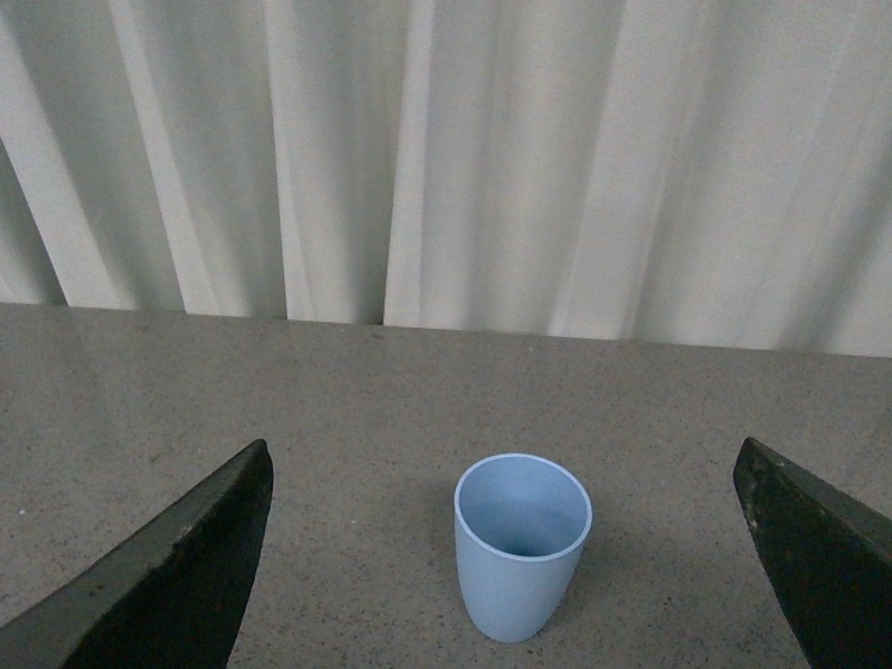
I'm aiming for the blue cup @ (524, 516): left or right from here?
right
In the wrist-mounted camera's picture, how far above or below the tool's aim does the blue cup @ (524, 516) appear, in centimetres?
down 22.1 cm
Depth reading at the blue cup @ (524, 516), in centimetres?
37.6 cm
